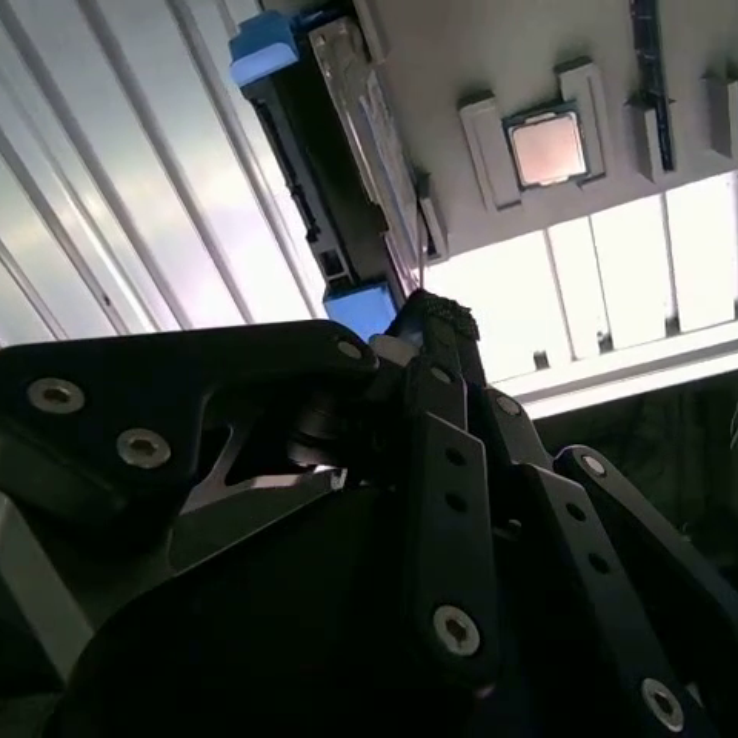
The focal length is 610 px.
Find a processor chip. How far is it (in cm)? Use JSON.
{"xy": [546, 145], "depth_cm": 29.4}
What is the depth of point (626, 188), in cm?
31.2
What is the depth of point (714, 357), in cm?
37.4
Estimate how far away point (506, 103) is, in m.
0.292
